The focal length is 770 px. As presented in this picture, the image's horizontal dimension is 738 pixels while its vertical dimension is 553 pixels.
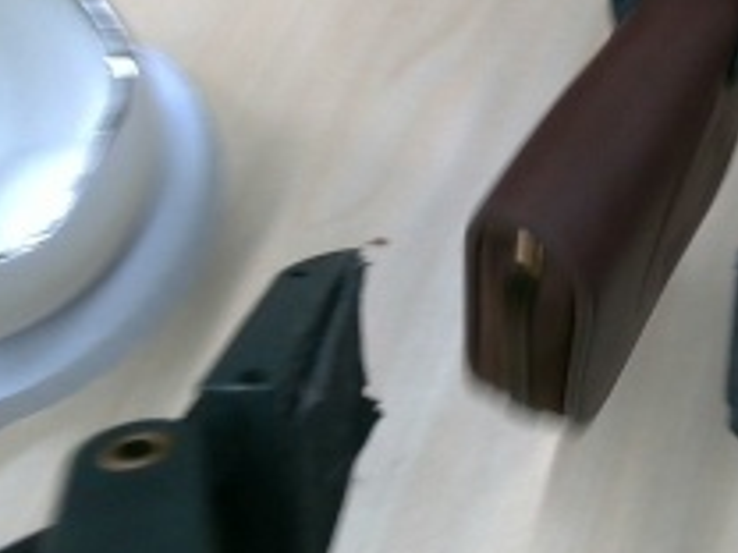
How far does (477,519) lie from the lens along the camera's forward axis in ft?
0.730

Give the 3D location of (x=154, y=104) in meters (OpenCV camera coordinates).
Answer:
(-0.068, -0.056, 0.258)

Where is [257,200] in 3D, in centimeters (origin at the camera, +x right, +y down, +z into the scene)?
(-4.1, -2.9, 29.9)

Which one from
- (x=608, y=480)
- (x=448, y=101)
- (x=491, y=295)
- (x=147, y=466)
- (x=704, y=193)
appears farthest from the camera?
(x=448, y=101)

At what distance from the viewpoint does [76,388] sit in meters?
0.279

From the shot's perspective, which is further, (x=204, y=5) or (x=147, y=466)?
(x=204, y=5)

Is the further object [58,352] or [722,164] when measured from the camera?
[58,352]

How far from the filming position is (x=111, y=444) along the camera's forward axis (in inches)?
2.90

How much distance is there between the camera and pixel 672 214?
15.6 centimetres

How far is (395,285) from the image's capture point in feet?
0.871

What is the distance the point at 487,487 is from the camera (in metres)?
0.226

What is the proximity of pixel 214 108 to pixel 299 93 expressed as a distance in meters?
0.036

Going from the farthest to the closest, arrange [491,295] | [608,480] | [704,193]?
[608,480], [704,193], [491,295]

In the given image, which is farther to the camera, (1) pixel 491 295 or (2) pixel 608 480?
(2) pixel 608 480

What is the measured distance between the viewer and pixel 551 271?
13.4cm

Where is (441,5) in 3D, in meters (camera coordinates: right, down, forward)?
(0.031, -0.115, 0.323)

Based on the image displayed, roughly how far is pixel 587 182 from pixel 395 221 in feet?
0.473

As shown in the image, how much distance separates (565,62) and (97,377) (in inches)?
8.09

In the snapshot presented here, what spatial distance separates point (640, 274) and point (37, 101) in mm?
232

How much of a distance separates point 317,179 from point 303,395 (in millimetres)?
225

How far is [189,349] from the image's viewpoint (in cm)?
27.6

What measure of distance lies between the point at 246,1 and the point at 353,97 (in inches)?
3.29

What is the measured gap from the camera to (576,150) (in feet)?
0.459
